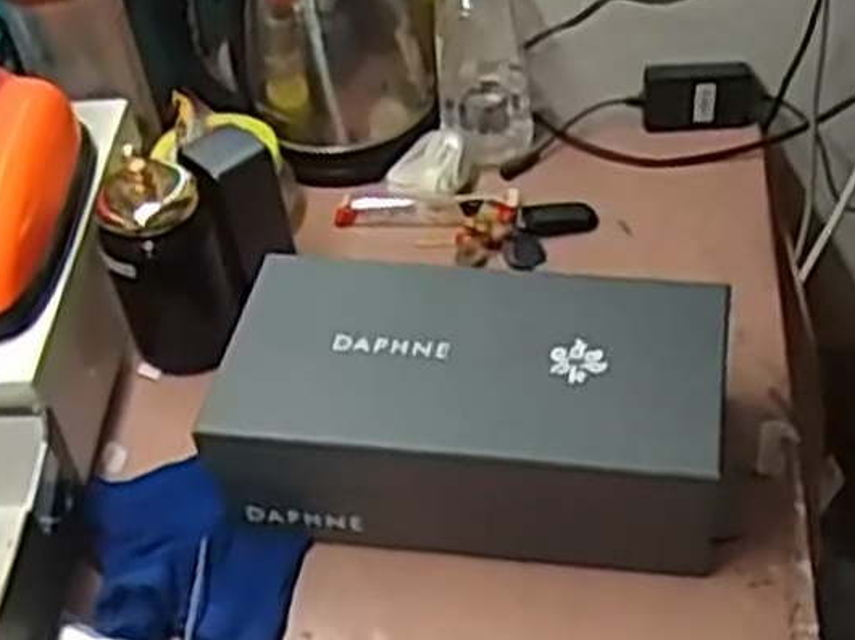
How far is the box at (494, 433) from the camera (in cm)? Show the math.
Endpoints: (202, 400), (724, 437)
True size ≈ 31.9 cm
Size in pixels = sqrt((724 - 202)^2 + (437 - 400)^2) = 523 px
Focal length ≈ 1280 px
Distance from the camera = focal length * true size / size in pixels = 1280 * 31.9 / 523 = 78.1 cm
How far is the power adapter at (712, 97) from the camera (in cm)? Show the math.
Endpoints: (640, 101), (769, 96)
True size ≈ 10.5 cm
Size in pixels = sqrt((769 - 640)^2 + (101 - 96)^2) = 129 px
Distance from the camera = focal length * true size / size in pixels = 1280 * 10.5 / 129 = 104.2 cm
